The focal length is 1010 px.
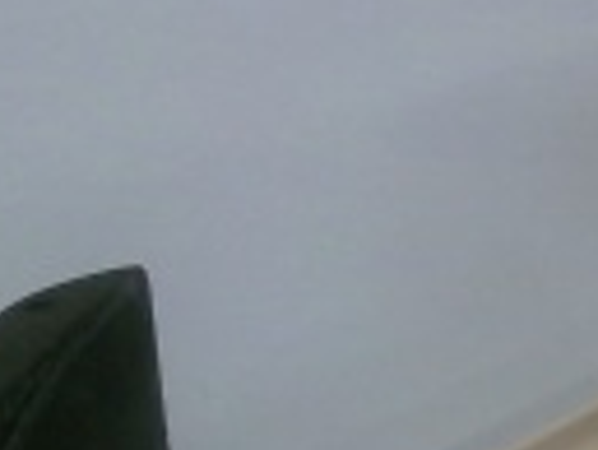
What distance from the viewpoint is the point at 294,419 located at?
0.772ft

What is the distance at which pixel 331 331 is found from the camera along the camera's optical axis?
0.255 meters

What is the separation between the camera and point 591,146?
1.073 ft

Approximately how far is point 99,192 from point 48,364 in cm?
19.7

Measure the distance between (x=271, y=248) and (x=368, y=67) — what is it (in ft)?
0.293

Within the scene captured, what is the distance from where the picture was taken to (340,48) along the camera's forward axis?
1.102 feet

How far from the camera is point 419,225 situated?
0.287 meters

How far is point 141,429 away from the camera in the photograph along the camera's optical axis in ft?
0.303

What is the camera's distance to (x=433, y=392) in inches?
9.73

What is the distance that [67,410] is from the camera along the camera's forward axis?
0.263ft

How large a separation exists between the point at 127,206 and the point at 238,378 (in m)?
0.059

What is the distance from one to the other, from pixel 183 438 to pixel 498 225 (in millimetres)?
116

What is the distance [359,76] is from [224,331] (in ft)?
0.374

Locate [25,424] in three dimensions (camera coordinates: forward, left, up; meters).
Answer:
(0.075, 0.019, -0.014)

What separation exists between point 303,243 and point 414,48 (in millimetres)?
104

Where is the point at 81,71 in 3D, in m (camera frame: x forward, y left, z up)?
(0.303, 0.060, 0.044)

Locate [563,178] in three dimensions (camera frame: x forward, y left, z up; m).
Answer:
(0.313, -0.085, 0.015)

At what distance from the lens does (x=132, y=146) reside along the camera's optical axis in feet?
0.941
